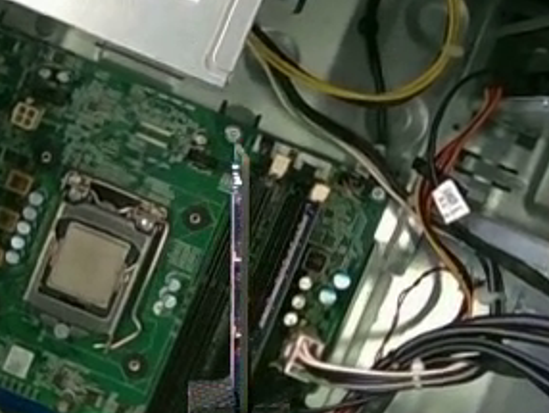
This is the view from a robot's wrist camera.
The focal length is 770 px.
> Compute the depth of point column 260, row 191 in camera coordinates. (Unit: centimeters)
About 34.9 centimeters.
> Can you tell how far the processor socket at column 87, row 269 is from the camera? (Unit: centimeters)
About 34.9 centimeters.
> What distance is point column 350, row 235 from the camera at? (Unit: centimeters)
About 36.2 centimeters.
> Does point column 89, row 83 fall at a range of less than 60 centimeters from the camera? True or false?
True.
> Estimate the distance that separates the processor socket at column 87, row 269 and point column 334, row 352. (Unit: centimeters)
About 12.3 centimeters.
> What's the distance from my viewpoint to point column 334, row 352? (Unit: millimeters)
About 375 millimeters.
